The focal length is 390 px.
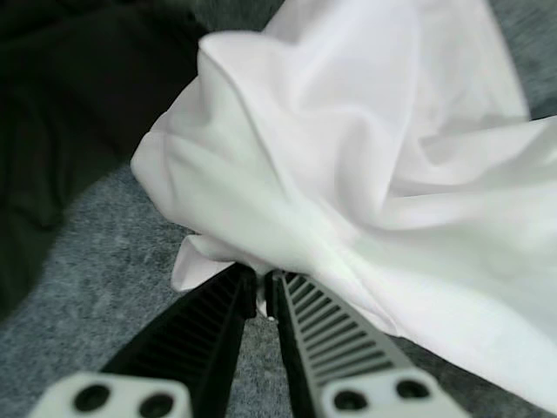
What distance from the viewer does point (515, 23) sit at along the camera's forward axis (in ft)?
0.691

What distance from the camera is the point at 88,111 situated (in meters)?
0.194

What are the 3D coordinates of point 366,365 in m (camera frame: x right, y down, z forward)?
(0.021, 0.035, 0.087)

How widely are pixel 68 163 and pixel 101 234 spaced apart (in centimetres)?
3.8

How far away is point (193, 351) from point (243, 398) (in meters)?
0.139

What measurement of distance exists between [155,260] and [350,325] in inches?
5.09

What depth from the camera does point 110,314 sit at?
0.203 metres

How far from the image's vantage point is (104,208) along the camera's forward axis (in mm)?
199

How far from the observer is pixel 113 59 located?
0.634ft

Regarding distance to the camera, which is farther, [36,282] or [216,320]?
[36,282]

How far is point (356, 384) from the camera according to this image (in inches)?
3.09

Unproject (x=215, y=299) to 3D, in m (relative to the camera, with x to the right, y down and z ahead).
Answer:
(-0.016, 0.027, 0.113)

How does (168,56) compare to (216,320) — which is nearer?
(216,320)

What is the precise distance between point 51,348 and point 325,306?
0.163 meters

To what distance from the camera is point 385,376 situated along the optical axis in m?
0.081

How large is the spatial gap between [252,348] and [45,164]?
0.458 feet

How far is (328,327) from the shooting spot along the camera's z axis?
0.101 metres

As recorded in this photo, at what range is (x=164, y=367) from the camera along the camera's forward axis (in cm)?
8.7

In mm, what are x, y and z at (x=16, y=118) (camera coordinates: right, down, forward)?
(-122, -42, 190)

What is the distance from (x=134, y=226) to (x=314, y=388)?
14.5 centimetres
